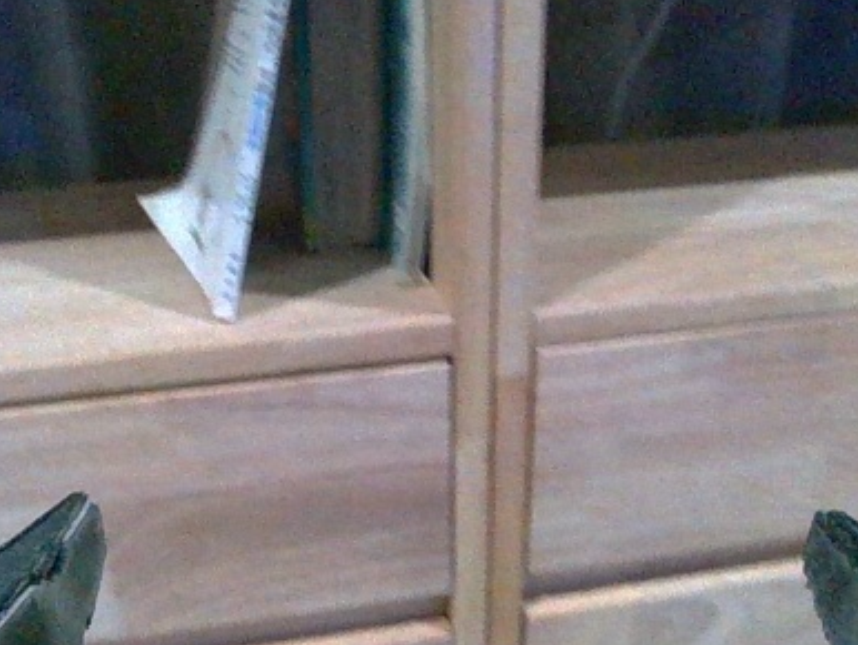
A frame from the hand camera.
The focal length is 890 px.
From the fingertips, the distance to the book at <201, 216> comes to 35 centimetres.
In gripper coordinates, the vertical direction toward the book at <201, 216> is down.
